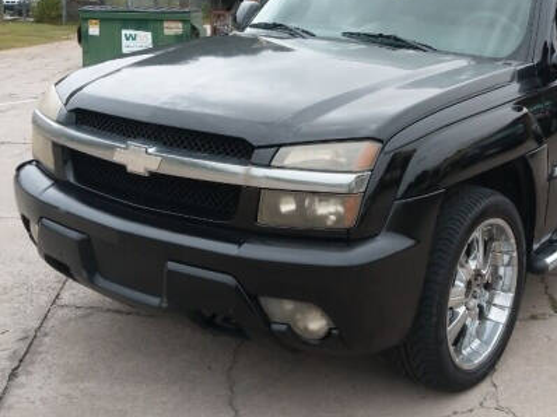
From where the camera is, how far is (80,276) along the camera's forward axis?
3336mm

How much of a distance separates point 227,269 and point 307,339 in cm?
36

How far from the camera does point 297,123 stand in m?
2.89

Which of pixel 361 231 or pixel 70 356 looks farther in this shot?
pixel 70 356

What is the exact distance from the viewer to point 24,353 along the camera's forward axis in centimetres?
382

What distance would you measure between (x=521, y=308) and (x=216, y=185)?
1.94 meters

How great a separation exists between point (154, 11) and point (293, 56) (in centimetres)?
595

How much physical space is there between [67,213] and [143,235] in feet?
1.36

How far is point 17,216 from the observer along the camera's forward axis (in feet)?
18.9

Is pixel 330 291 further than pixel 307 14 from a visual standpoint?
No

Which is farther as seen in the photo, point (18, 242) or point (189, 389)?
point (18, 242)

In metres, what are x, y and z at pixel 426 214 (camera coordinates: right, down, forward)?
(0.50, 0.02, 2.93)

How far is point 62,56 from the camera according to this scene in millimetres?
17531

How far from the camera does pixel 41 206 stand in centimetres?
347

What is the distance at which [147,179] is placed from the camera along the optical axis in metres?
3.19

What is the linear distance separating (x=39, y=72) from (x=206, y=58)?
37.6 ft

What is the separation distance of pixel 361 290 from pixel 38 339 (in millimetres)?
1768

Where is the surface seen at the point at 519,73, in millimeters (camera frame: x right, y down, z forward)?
(1002, -559, 3500)

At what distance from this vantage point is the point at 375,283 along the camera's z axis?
2794 mm

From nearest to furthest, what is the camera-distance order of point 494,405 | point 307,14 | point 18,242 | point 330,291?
1. point 330,291
2. point 494,405
3. point 307,14
4. point 18,242

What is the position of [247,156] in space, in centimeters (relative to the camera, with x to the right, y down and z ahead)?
(-10, -18, 291)

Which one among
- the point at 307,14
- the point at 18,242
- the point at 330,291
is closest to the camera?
the point at 330,291

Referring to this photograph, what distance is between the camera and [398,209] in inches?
112
